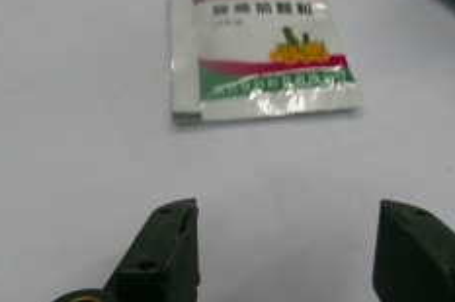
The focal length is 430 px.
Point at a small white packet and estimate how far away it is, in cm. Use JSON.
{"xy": [258, 57], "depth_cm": 17.6}
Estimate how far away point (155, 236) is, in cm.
8.3
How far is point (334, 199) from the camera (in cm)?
14.1
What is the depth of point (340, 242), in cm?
13.2
